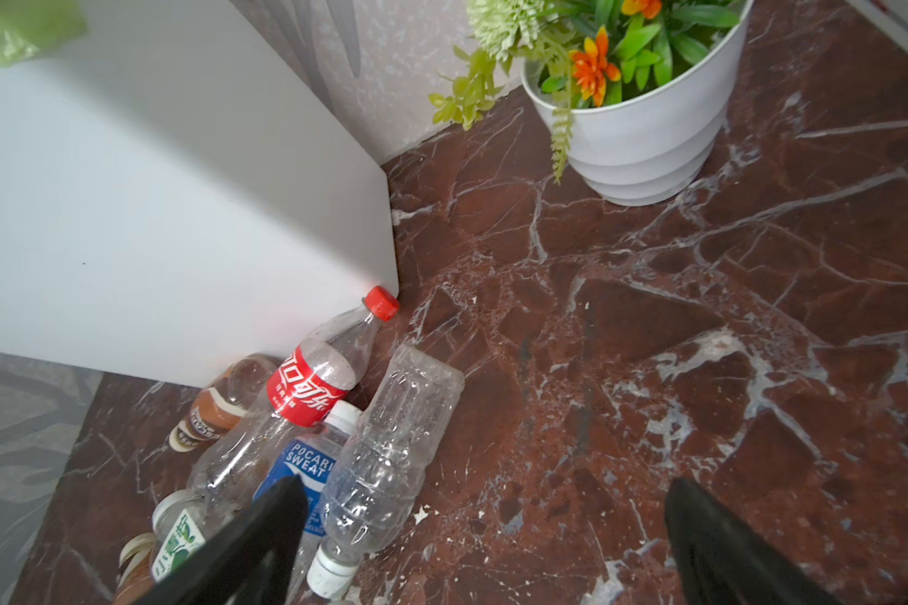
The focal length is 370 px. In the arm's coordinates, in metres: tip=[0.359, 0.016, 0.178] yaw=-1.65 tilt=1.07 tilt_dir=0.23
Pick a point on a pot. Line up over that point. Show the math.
Pot: pixel (640, 145)
Spot straight below the gripper: (613, 502)
Gap right in the image: about 0.066 m
Gap up in the image: about 0.172 m
Image right, in the arm's axes = (cos(yaw), sin(yaw)) = (cos(-1.65), sin(-1.65)) = (-0.079, -0.997)
Image up, in the arm's axes = (-sin(yaw), cos(yaw)) = (0.997, -0.079)
Move = gap right * image right + gap up * image up = 0.066 * (-0.079, -0.997) + 0.172 * (0.997, -0.079) = (0.166, -0.079) m
New position = tip + move = (0.359, 0.016) + (0.166, -0.079) = (0.525, -0.063) m
Length of the move = sqrt(0.166^2 + (-0.079)^2) = 0.184 m
Lined up to begin with (within 0.02 m)? 0.184 >= 0.02, so no
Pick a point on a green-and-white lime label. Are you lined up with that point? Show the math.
Green-and-white lime label: pixel (185, 540)
Spot straight below the gripper: (613, 502)
Gap right in the image: about -0.368 m
Gap up in the image: about -0.022 m
Image right, in the arm's axes = (cos(yaw), sin(yaw)) = (cos(-1.65), sin(-1.65)) = (-0.079, -0.997)
Image up, in the arm's axes = (-sin(yaw), cos(yaw)) = (0.997, -0.079)
Move = gap right * image right + gap up * image up = -0.368 * (-0.079, -0.997) + (-0.022) * (0.997, -0.079) = (0.007, 0.369) m
New position = tip + move = (0.359, 0.016) + (0.007, 0.369) = (0.366, 0.385) m
Length of the move = sqrt(0.007^2 + 0.369^2) = 0.369 m
Lined up (within 0.02 m)? 0.369 >= 0.02, so no
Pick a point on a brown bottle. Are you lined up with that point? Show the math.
Brown bottle: pixel (225, 398)
Spot straight below the gripper: (613, 502)
Gap right in the image: about -0.334 m
Gap up in the image: about 0.088 m
Image right, in the arm's axes = (cos(yaw), sin(yaw)) = (cos(-1.65), sin(-1.65)) = (-0.079, -0.997)
Image up, in the arm's axes = (-sin(yaw), cos(yaw)) = (0.997, -0.079)
Move = gap right * image right + gap up * image up = -0.334 * (-0.079, -0.997) + 0.088 * (0.997, -0.079) = (0.114, 0.326) m
New position = tip + move = (0.359, 0.016) + (0.114, 0.326) = (0.473, 0.342) m
Length of the move = sqrt(0.114^2 + 0.326^2) = 0.345 m
Lined up (within 0.02 m)? 0.345 >= 0.02, so no
